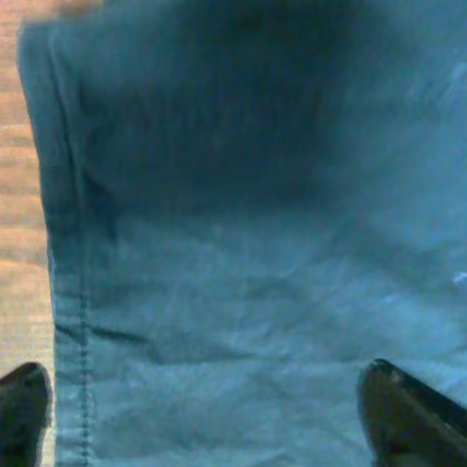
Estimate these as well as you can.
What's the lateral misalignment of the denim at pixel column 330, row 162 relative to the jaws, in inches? Right by 1.9in
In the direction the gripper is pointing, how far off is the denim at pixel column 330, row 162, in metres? 0.089m
